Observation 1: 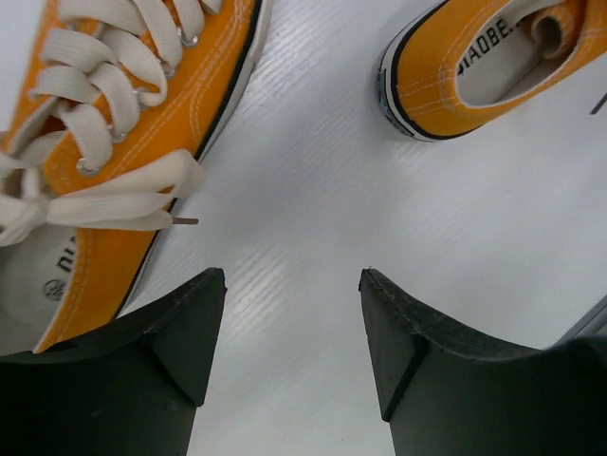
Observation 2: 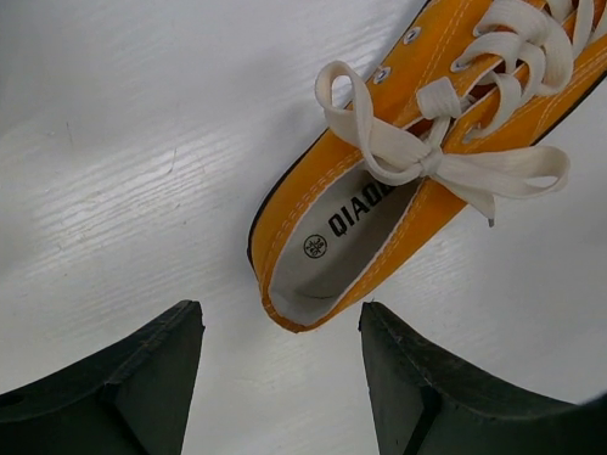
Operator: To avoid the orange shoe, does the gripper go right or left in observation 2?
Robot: left
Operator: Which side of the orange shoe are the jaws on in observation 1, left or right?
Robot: right
